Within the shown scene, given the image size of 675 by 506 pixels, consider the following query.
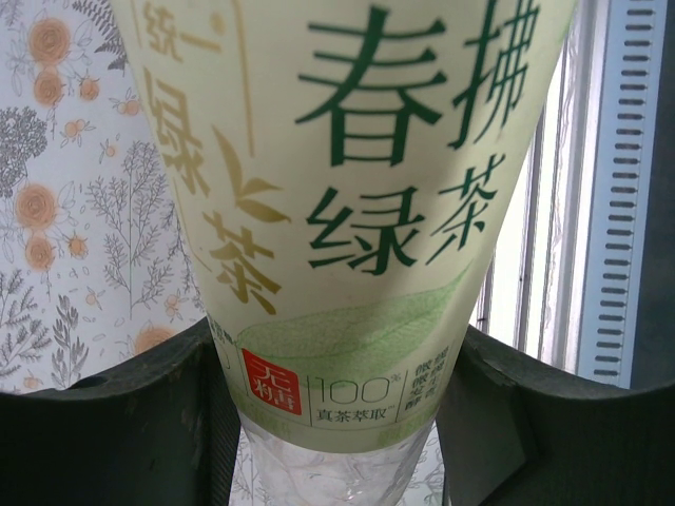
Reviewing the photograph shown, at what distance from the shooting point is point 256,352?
7.7 centimetres

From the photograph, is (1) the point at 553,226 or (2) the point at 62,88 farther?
(2) the point at 62,88

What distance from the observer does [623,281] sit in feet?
1.044

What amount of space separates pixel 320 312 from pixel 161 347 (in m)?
0.047

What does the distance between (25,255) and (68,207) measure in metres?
0.062

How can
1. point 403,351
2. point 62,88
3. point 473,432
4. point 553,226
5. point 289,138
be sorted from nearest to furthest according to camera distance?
point 289,138 → point 403,351 → point 473,432 → point 553,226 → point 62,88

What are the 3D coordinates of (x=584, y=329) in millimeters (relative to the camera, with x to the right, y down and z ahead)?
(198, 60, 323)

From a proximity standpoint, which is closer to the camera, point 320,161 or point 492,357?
point 320,161

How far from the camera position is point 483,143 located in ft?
0.173

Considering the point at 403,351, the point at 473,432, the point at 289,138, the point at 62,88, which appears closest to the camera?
the point at 289,138

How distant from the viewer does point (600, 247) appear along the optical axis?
319 millimetres

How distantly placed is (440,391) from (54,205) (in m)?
0.394

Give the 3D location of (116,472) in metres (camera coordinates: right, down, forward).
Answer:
(-0.033, 0.033, 0.062)

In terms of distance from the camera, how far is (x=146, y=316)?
362 mm

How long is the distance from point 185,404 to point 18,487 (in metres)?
0.040

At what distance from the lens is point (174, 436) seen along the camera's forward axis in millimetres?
81

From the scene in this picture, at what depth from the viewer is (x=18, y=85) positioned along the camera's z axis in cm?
36.8

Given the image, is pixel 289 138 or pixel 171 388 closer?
pixel 289 138

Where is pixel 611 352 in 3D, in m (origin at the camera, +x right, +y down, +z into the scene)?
(0.218, 0.078, 0.321)

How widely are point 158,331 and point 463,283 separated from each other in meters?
0.345

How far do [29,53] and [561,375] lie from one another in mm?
472

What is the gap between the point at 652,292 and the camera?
31.6cm

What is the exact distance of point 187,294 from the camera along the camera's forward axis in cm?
35.7
